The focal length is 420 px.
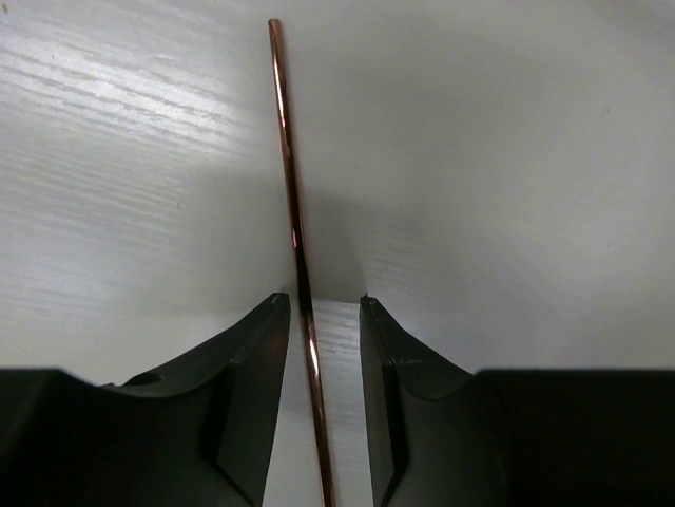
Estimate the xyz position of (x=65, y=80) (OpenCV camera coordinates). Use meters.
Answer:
(-0.078, -0.051, 0.118)

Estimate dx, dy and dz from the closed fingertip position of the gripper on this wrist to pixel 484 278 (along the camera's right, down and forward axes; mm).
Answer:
(63, -9, 11)

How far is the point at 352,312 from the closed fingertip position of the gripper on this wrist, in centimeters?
1.5

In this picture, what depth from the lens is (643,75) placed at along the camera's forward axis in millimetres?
142

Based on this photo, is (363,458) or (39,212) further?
(363,458)

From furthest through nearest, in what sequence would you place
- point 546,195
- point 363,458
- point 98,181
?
1. point 363,458
2. point 546,195
3. point 98,181

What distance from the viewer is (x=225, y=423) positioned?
0.070 meters

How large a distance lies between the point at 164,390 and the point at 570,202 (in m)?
0.152

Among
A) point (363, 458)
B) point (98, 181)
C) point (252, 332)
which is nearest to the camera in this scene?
point (252, 332)

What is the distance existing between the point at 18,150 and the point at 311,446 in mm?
150

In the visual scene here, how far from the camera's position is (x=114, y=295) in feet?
0.465

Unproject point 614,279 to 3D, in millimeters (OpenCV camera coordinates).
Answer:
(114, 9, 169)

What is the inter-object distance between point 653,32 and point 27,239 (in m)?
0.216

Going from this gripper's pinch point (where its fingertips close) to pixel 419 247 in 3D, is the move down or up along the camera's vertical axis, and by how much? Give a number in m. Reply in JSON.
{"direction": "up", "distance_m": 0.020}

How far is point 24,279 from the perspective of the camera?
5.34 inches

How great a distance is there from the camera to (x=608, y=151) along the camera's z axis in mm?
150

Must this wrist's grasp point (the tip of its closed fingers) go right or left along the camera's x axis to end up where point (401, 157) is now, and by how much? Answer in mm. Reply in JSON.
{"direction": "right", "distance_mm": 28}

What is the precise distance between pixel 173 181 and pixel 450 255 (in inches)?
3.95

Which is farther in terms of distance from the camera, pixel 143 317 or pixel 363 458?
pixel 363 458

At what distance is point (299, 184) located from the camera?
0.138 meters

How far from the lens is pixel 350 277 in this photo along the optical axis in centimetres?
15.2

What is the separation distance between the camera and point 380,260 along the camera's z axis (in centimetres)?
15.1

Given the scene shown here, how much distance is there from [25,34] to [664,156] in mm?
214

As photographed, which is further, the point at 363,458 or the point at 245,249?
the point at 363,458

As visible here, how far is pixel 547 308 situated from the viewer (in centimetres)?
17.0

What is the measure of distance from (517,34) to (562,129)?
36mm

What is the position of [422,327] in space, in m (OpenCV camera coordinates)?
(0.034, 0.028, 0.164)
